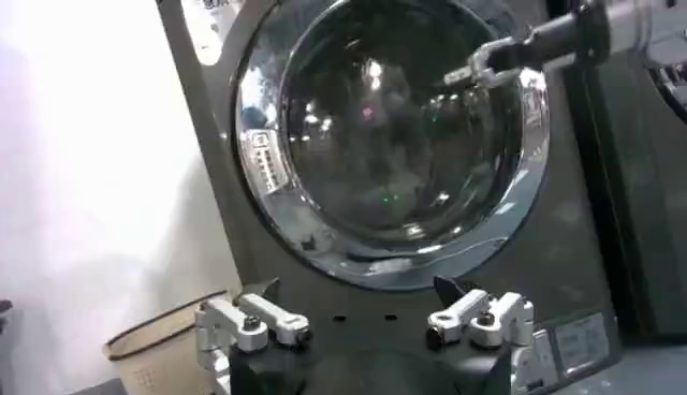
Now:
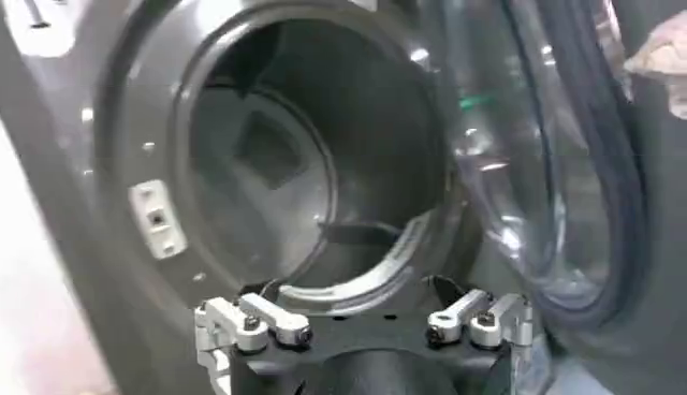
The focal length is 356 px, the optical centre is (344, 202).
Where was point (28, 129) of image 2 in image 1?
[198, 109]
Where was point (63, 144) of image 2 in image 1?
[214, 118]
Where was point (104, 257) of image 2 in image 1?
[233, 188]
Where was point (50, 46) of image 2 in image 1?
[210, 58]
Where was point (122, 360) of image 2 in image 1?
[240, 251]
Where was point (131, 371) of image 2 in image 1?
[244, 259]
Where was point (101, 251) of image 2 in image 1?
[231, 184]
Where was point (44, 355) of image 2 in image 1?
[217, 260]
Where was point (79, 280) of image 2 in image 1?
[220, 200]
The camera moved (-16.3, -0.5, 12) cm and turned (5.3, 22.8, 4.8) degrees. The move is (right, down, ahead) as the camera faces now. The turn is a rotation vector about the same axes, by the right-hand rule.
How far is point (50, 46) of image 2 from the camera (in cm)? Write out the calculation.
In image 1: (210, 58)
Lens distortion: small
Without the rotation = (210, 58) rotated by (-5.3, -22.8, -4.8) degrees = (2, 81)
Disparity in x = 2 - 50 = -48 px
Pixels from centre = 2 - 344 = -342 px
Depth = (focal length * move right - pixels from centre * move ahead) / disparity = (356 * (-16.3) - (-342) * 12) / (-48) = (-5802.8 - (-4104)) / (-48) = -1698.8 / (-48) = 35.4 cm
